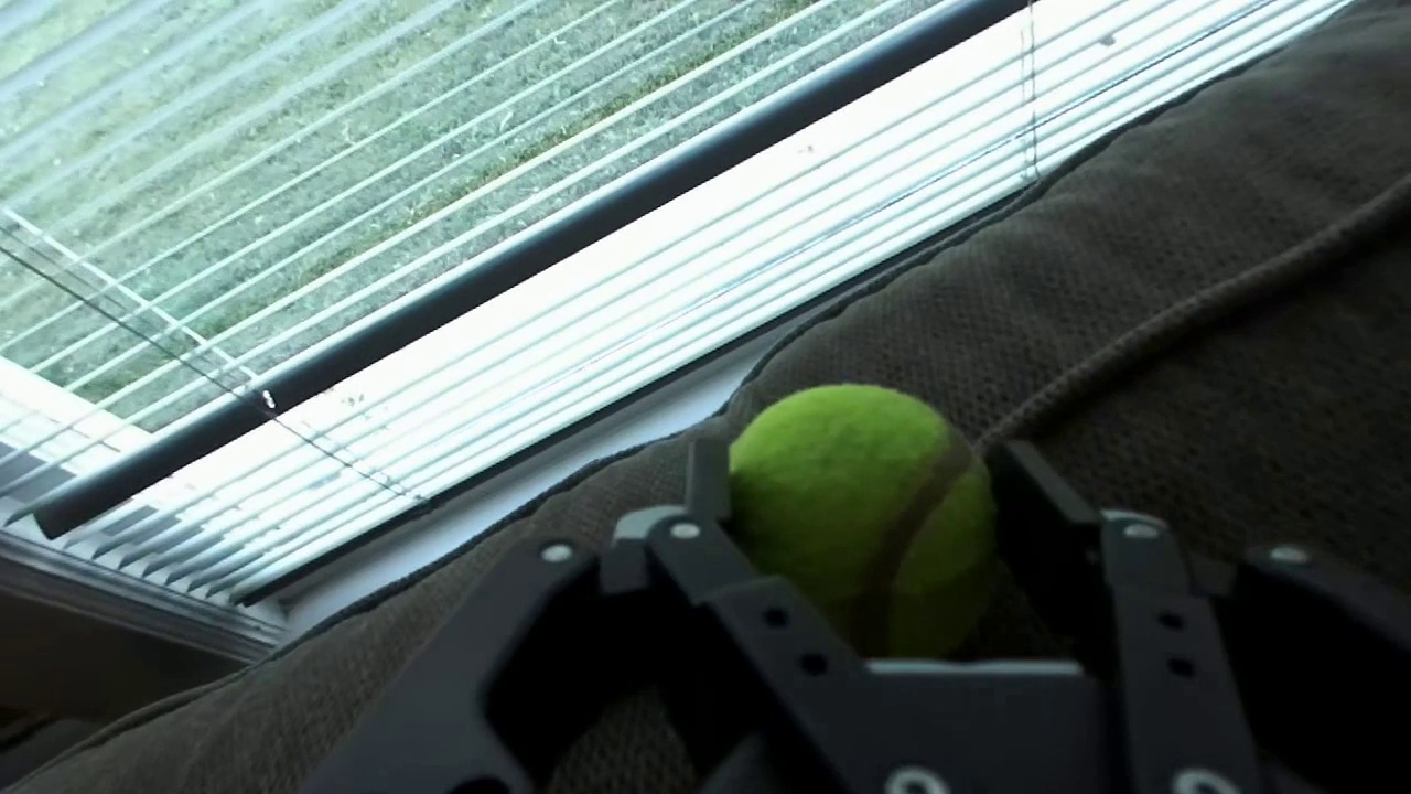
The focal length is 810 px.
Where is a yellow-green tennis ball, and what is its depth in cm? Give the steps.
Pixel: (854, 528)
Edge pixels: (757, 415), (985, 604)
Size in pixels = √((985 − 757)² + (604 − 415)²) = 296 px
Physical size ≈ 5.8 cm
Distance from the camera = focal length × physical size / size in pixels = 810 × 5.8 / 296 = 15.9 cm
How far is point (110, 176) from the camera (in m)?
0.385
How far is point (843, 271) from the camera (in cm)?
59.5
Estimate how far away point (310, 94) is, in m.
0.388
